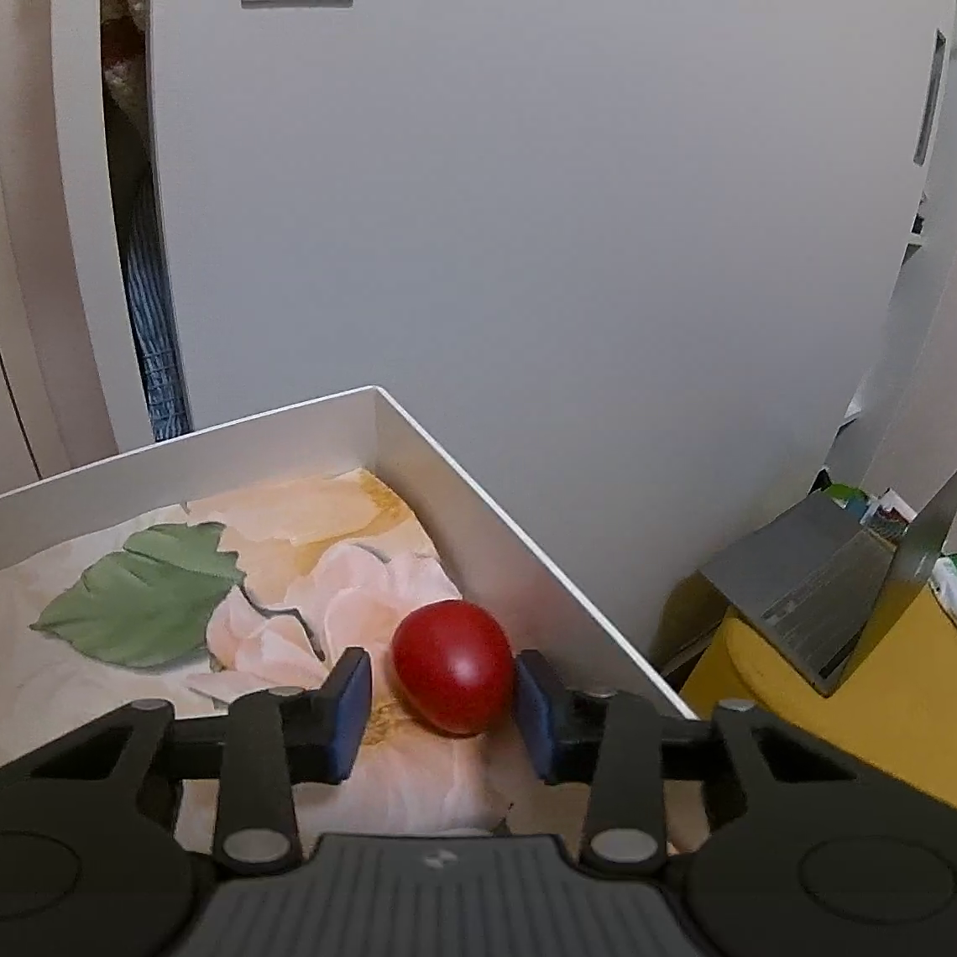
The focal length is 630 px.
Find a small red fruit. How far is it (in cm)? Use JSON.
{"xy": [452, 665], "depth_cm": 14.4}
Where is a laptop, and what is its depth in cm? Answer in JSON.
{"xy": [843, 587], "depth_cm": 64.1}
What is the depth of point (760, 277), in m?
0.44
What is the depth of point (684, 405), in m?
0.49
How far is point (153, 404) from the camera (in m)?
0.25
